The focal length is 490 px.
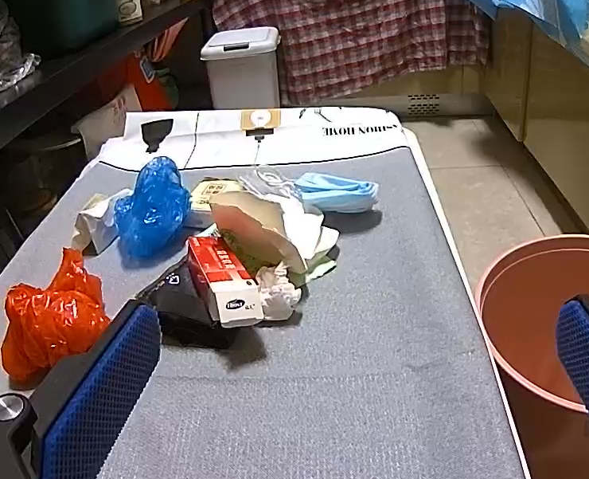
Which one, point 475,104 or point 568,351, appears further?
point 475,104

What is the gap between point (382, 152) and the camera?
0.606m

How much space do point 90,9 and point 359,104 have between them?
0.931m

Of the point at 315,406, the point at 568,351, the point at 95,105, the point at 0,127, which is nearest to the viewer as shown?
the point at 568,351

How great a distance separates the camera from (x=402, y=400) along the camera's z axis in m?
0.311

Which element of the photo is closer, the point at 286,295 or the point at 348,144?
the point at 286,295

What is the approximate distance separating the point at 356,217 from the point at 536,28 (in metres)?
0.736

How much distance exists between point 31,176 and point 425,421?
2.402ft

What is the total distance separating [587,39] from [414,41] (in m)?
0.801

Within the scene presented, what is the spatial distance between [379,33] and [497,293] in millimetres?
1043

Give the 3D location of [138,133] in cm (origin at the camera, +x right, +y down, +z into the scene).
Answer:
(-24.5, -15.7, 71.9)

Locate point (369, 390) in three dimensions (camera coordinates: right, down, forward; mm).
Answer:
(49, 104, 323)

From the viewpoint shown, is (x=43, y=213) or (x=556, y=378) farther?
(x=43, y=213)

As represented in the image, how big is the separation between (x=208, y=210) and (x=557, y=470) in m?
0.439

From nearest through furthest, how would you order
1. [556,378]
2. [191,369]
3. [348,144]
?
[191,369] < [556,378] < [348,144]

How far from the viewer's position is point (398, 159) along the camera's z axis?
23.01 inches

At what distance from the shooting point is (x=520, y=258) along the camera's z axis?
484 mm

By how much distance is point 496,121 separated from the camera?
141.3cm

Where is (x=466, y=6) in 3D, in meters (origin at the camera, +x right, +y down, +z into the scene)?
(0.486, -0.660, 1.221)

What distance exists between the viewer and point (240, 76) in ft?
3.909

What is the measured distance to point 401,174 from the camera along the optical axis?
1.807 feet

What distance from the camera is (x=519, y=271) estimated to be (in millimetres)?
487

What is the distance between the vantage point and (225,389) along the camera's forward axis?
337 millimetres
